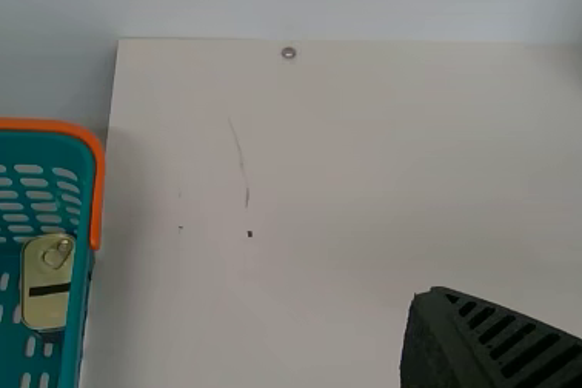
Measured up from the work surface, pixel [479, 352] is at 35 centimetres.
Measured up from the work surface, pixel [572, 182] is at 0 centimetres.
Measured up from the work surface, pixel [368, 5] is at 4 centimetres.
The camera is 44 centimetres above the work surface.
